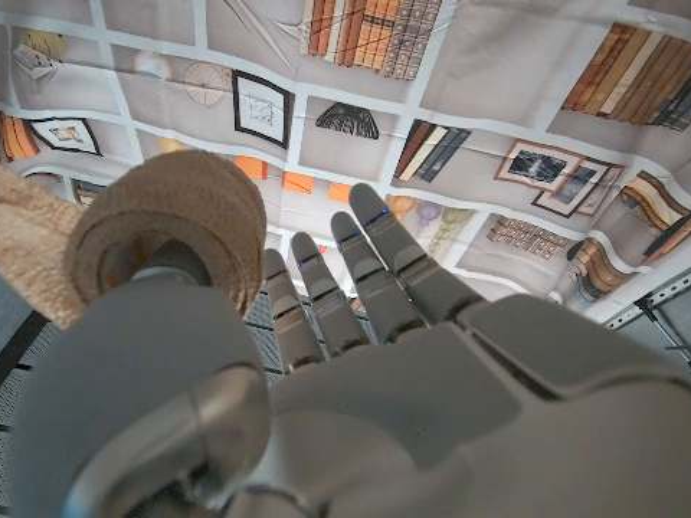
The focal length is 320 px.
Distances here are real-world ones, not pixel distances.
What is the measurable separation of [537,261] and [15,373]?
5.757 ft

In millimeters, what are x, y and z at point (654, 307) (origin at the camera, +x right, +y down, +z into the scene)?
(1365, 202, 1616)

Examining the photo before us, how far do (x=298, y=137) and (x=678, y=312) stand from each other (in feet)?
5.91

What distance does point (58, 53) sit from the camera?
0.47m

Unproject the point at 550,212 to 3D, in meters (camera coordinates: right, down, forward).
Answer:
(0.388, -0.082, 0.673)

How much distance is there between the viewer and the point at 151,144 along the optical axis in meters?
0.60

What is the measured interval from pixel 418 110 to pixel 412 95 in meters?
0.03

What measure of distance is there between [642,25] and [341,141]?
0.42m

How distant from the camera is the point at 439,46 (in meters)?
0.50

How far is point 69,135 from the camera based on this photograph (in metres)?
0.59

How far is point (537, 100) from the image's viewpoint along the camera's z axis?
1.792 ft

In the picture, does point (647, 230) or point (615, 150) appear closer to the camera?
point (615, 150)

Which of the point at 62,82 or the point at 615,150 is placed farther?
the point at 615,150

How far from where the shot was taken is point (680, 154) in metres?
0.61

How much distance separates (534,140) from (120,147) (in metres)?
0.78

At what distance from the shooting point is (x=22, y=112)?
1.747 ft

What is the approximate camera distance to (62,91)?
0.51m

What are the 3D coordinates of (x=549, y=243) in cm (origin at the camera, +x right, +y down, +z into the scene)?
(41.2, -2.7, 71.7)

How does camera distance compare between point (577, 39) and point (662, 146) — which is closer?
point (577, 39)

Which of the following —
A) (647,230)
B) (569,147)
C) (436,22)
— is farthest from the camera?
(647,230)

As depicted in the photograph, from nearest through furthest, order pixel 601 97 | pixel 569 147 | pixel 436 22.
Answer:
pixel 436 22
pixel 601 97
pixel 569 147

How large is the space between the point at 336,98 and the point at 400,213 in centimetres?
25.4

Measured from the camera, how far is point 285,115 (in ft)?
1.85
